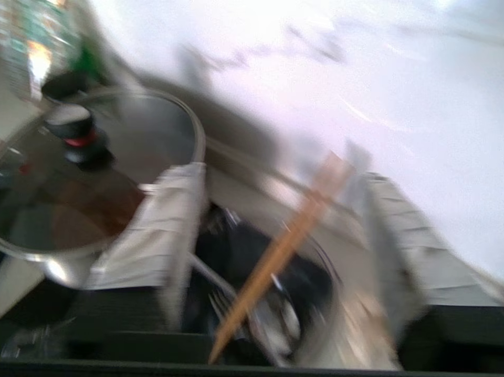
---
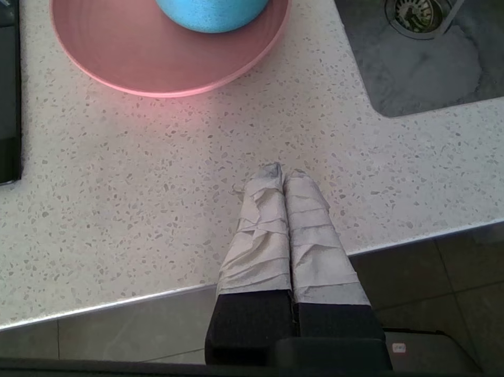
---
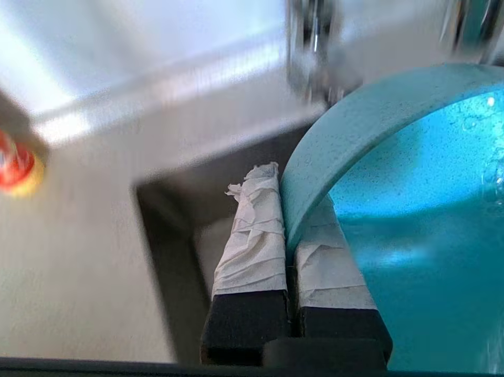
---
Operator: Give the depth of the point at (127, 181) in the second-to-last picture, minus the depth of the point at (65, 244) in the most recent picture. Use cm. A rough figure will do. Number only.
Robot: -10
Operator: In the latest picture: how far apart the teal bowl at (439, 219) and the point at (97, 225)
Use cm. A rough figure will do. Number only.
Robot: 34
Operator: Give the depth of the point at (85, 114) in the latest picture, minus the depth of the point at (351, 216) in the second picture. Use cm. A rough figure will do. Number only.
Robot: 17
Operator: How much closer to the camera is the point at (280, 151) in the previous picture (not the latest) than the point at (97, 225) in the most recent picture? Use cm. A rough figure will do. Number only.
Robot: 10
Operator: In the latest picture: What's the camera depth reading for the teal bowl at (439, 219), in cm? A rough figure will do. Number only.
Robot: 17
